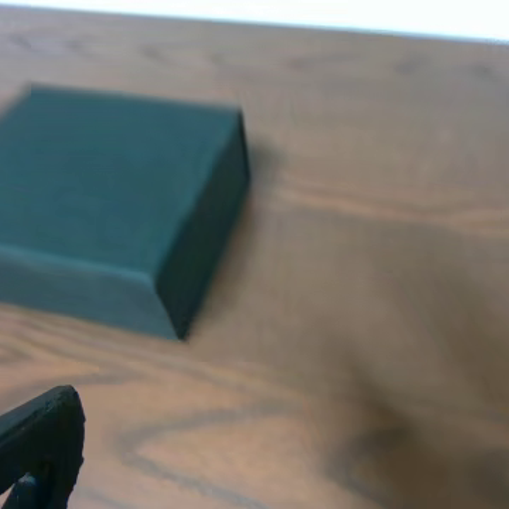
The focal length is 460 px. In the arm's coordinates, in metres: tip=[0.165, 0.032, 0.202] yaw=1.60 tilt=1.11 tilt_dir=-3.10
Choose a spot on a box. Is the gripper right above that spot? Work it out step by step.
Box: at (71, 219)
Going straight down, the gripper lands: below the picture
Gap right in the picture ~ -0.153 m
Gap up in the picture ~ 0.172 m
Picture right, in the arm's axes = (cos(yaw), sin(yaw)) = (cos(1.60), sin(1.60)) = (-0.029, 1.000)
Picture up, in the arm's axes = (-sin(yaw), cos(yaw)) = (-1.000, -0.029)
Move = gap right * picture right + gap up * picture up = -0.153 * (-0.029, 1.000) + 0.172 * (-1.000, -0.029) = (-0.168, -0.158) m
New position = tip + move = (0.165, 0.032) + (-0.168, -0.158) = (-0.003, -0.126) m
Distance to move = sqrt((-0.168)**2 + (-0.158)**2) = 0.231 m
Lined up (within 0.02 m)? 0.231 >= 0.02, so no
